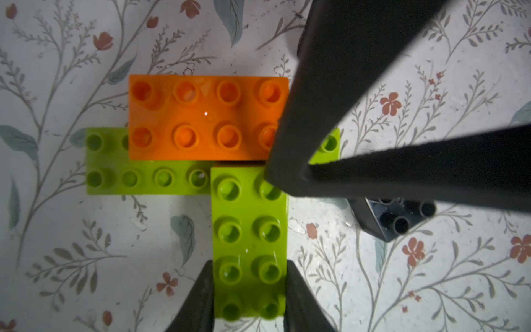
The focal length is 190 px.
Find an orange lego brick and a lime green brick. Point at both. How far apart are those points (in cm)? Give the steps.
Orange lego brick: pixel (207, 134), depth ≈ 6.8 cm
Lime green brick: pixel (249, 204), depth ≈ 7.3 cm
Gap across the image ≈ 2.9 cm
Depth gap = 7.3 - 6.8 = 0.5 cm
Distance = √(gap across the image² + depth gap²) = √(2.9² + 0.5²) = 2.9 cm
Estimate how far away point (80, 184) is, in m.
0.10
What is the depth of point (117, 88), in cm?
10.5
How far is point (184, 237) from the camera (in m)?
0.10
